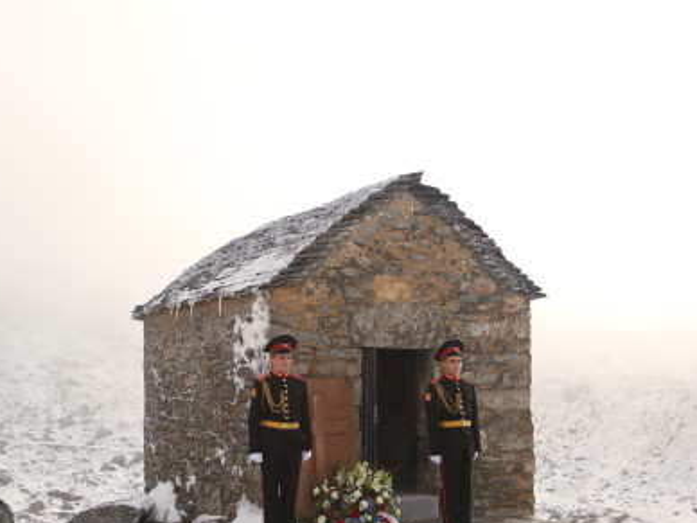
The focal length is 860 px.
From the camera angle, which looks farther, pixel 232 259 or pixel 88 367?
pixel 88 367

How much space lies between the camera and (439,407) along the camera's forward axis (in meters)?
8.19

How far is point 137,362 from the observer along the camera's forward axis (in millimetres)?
30623

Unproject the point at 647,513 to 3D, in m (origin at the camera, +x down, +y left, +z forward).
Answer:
(5.46, -6.49, 18.71)

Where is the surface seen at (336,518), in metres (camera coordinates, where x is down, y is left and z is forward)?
(2.50, 0.11, 8.36)

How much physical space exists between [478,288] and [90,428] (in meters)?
16.9

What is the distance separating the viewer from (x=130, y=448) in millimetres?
22636

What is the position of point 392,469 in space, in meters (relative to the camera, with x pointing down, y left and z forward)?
(2.58, -0.54, 10.66)

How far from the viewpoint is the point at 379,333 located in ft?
30.4

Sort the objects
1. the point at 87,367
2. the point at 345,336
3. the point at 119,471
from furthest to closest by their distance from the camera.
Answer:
1. the point at 87,367
2. the point at 119,471
3. the point at 345,336

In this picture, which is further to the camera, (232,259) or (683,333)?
(683,333)

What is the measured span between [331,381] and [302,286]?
3.36 feet

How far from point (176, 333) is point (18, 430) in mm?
14014

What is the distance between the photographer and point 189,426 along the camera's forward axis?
10350 mm

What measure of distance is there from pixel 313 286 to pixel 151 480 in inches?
174

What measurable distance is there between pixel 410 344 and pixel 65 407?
1844cm

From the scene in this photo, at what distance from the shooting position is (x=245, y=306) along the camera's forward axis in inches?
359

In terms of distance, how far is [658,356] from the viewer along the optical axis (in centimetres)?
2780

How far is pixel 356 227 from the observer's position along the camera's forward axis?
934 cm

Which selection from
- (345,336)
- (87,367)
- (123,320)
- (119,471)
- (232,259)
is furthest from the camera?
(123,320)

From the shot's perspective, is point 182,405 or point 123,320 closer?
point 182,405

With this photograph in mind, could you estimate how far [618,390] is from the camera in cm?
2602

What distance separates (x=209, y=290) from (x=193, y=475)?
87.2 inches
